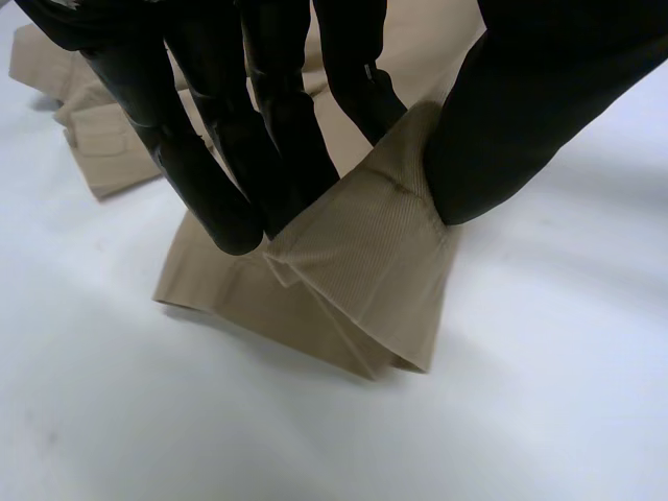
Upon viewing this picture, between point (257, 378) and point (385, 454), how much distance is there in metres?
0.077

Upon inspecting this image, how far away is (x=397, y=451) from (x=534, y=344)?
0.279 feet

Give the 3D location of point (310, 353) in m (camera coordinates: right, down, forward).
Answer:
(-0.013, 0.053, 0.220)

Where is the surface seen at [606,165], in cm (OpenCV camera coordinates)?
(16.0, -5.2, 23.9)

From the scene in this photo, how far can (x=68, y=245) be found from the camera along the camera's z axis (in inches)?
11.45

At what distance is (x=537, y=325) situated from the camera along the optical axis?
0.206m

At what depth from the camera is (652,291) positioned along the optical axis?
0.204 m

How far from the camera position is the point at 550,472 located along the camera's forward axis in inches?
6.96

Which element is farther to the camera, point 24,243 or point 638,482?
point 24,243

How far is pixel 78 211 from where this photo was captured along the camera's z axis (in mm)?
307

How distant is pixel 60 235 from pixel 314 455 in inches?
9.59

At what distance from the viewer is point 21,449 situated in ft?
0.735

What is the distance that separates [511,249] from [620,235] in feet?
0.188

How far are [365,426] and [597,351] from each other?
4.63 inches

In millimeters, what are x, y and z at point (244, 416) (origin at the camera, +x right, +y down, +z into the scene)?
(-47, 85, 212)

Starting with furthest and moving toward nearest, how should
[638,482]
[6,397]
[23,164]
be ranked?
[23,164] → [6,397] → [638,482]

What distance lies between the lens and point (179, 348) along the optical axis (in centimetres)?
23.7

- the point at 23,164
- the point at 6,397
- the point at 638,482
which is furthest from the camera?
the point at 23,164

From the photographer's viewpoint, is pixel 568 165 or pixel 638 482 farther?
pixel 568 165

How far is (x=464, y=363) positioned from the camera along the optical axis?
203 mm

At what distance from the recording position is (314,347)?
0.724 feet

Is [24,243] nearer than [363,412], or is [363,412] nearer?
[363,412]

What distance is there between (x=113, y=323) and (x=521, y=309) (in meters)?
0.238
